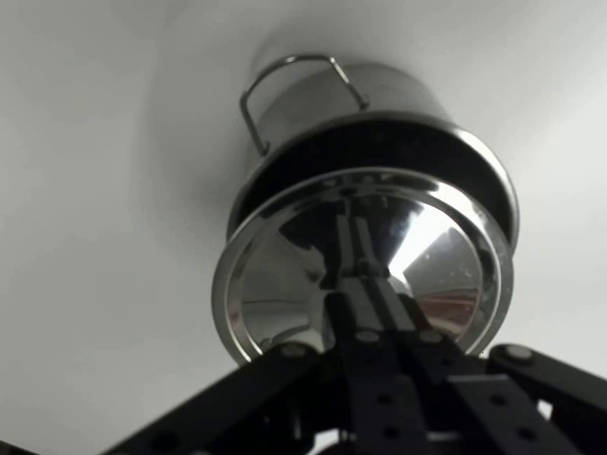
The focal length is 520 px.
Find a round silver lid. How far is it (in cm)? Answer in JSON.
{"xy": [430, 237], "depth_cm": 17.3}
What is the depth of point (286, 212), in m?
0.174
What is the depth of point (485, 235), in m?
0.171
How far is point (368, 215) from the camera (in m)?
0.172
